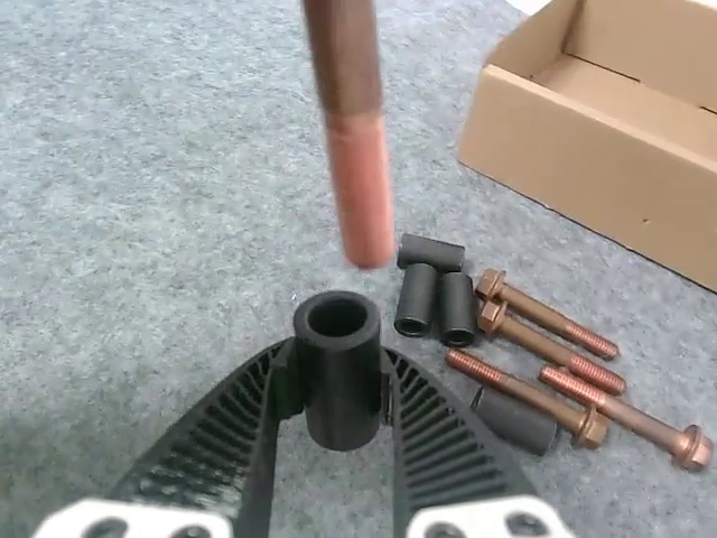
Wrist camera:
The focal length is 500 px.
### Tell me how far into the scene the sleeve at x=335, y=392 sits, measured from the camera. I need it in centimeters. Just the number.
11.8

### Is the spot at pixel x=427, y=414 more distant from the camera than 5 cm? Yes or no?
Yes.

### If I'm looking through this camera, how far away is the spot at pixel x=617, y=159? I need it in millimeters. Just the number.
268

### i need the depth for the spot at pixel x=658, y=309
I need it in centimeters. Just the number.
27.6

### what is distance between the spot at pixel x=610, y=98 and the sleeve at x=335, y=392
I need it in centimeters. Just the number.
37.4

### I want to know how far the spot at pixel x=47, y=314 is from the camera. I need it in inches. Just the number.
9.5

